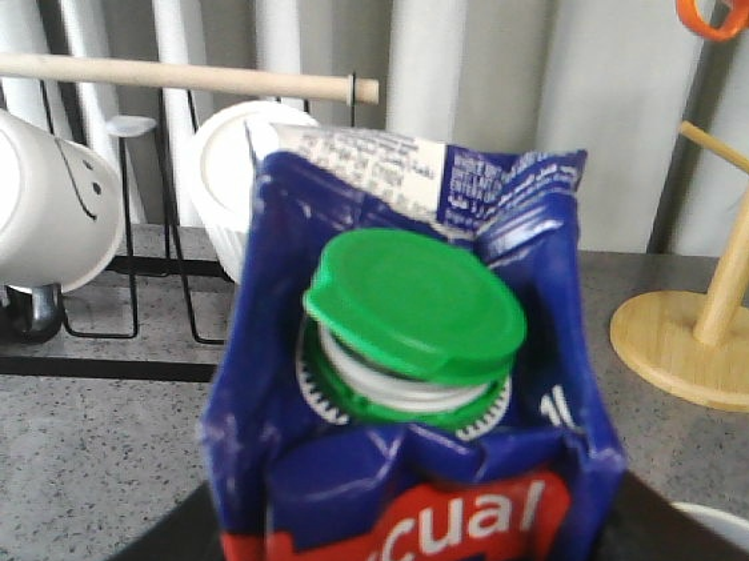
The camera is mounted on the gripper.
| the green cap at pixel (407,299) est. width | 2.6cm. |
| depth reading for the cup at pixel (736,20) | 34.0cm. |
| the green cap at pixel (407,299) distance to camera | 7.8cm. |
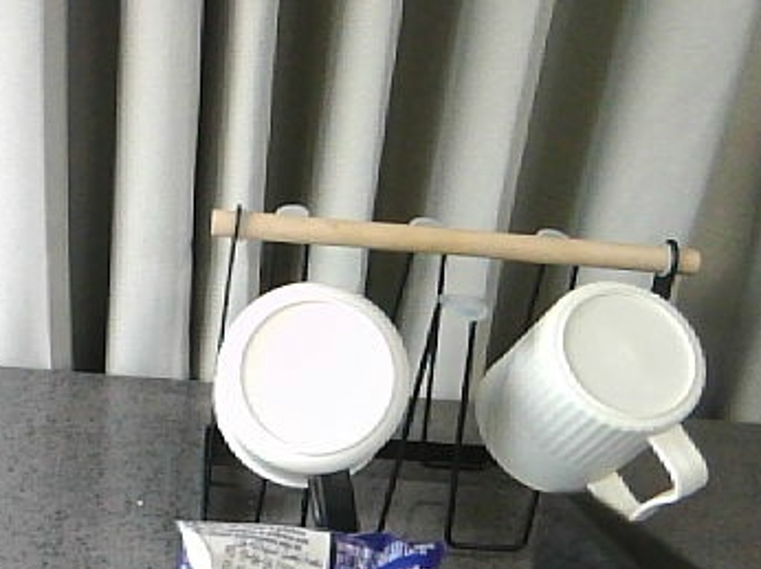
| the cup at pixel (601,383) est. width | 10.0cm. |
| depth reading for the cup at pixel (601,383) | 48.5cm. |
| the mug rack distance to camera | 48.0cm. |
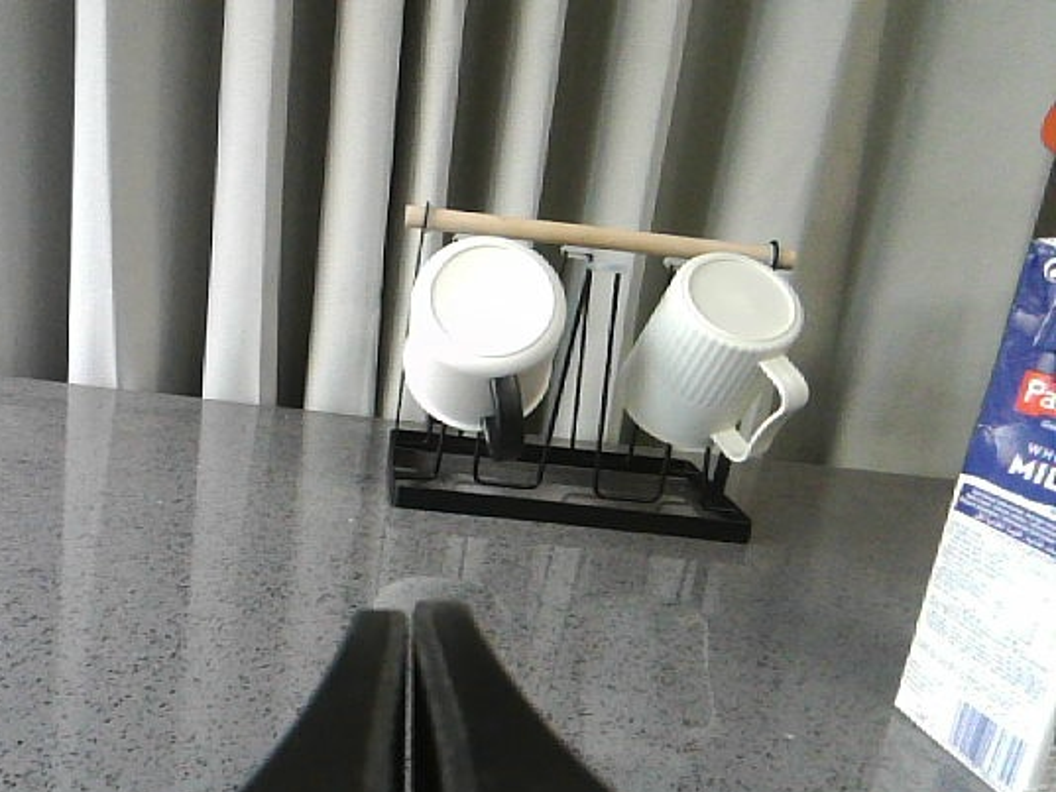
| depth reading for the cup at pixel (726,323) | 53.9cm. |
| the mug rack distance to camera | 66.6cm. |
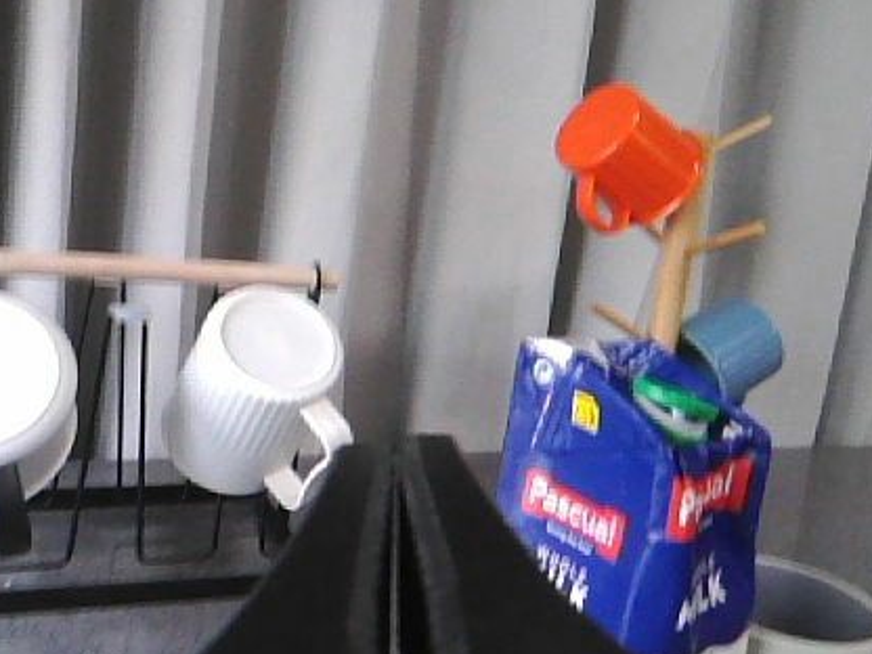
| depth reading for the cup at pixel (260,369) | 51.6cm. |
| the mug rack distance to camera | 61.5cm. |
